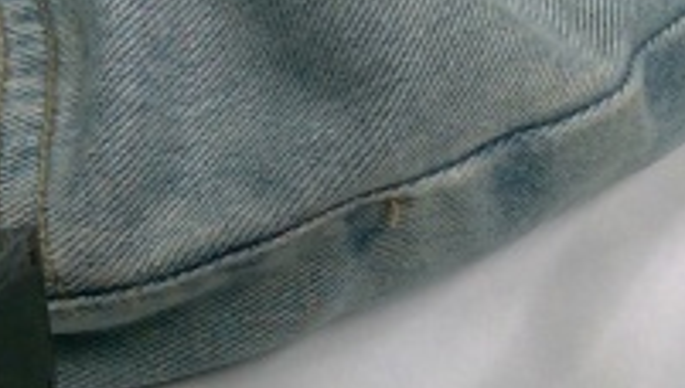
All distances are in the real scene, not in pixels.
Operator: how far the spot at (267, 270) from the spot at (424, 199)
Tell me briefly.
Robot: About 2.9 centimetres, straight-line.
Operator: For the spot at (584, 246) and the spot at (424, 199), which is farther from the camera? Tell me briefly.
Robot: I think the spot at (584, 246).
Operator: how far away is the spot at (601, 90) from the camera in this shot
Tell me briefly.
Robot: Around 13.6 centimetres.
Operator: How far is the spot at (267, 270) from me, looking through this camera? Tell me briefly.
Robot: The spot at (267, 270) sits about 12.0 centimetres away.
